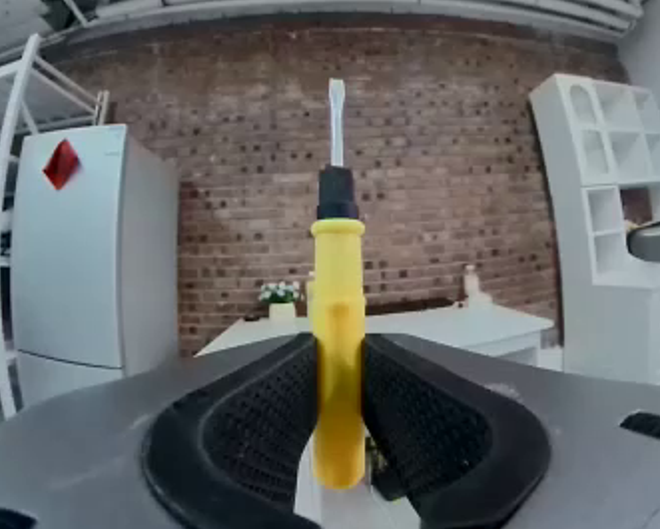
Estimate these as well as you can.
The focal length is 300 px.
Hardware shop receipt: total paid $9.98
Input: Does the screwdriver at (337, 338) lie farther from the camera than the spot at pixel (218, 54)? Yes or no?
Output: no
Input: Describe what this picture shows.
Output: A black gripper holds a yellow-handled screwdriver upright in a room with a brick wall, a fridge and white furniture.
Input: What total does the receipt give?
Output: $9.98
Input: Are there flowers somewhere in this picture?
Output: Yes, there is a small pot of white flowers in the background.
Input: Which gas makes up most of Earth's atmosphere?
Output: Nitrogen makes up most of Earth's atmosphere.
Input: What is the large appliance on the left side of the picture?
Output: It is a refrigerator.
